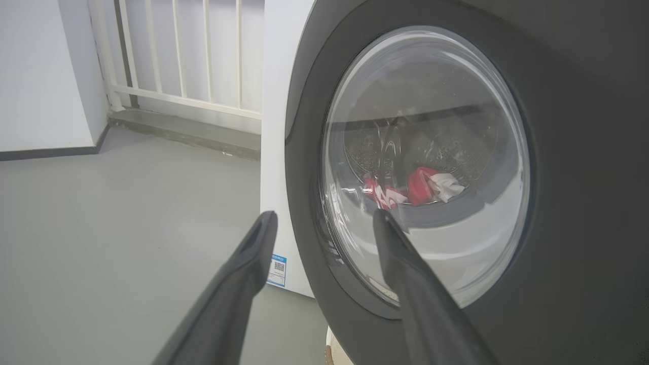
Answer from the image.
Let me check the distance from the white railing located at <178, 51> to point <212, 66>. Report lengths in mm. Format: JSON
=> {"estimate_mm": 217}
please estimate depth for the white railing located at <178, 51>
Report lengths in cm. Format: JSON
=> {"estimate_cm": 131.4}
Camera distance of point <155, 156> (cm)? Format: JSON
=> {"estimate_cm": 139.7}
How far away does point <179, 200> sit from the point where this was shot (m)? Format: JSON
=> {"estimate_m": 1.056}
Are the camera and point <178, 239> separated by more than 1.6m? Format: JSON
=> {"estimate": false}
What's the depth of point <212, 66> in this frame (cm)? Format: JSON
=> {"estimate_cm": 131.6}
